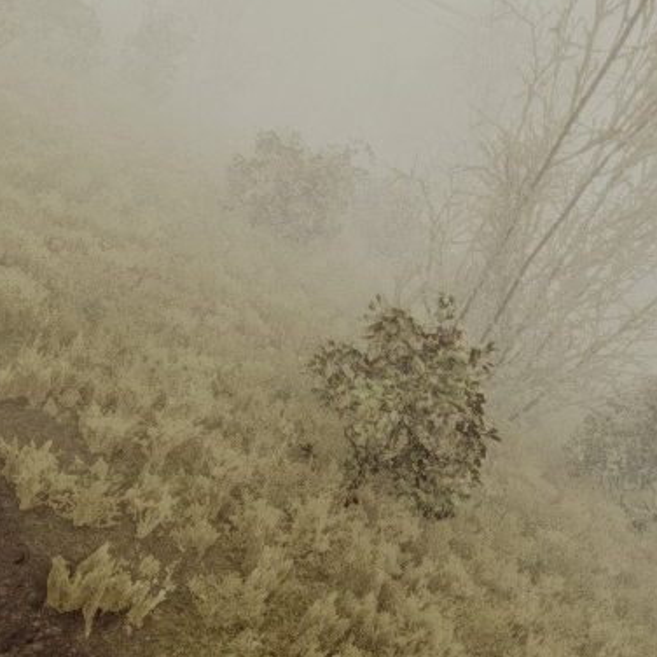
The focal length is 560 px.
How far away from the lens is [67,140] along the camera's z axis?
43.1 feet

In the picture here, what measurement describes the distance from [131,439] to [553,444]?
10.0 metres

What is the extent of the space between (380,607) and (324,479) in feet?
4.79

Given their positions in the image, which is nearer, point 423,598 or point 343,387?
point 423,598

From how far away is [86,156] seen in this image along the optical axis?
13.1m

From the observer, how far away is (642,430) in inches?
440

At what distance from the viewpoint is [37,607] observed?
421cm

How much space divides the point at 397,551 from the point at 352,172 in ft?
42.3

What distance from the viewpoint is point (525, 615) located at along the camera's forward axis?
628 centimetres

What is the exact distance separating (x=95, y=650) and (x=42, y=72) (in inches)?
716

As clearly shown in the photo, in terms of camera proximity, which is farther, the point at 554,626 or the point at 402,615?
the point at 554,626

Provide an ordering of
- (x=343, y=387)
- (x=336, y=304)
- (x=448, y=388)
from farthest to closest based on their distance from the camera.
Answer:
(x=336, y=304) → (x=343, y=387) → (x=448, y=388)

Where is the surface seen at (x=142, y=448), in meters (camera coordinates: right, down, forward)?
(-1.85, 1.21, 6.14)

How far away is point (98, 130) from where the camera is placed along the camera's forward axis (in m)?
15.8

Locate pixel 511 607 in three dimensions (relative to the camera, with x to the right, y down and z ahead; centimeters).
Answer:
(213, 321, 633)

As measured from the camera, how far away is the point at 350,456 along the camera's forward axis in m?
6.64

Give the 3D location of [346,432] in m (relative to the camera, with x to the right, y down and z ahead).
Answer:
(0.29, 1.37, 7.52)

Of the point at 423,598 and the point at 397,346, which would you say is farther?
the point at 397,346

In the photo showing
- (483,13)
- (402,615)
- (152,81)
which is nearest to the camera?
(402,615)

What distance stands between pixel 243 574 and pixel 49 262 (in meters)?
4.75

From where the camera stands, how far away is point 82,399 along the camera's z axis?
6353mm

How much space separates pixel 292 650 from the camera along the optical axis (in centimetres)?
477
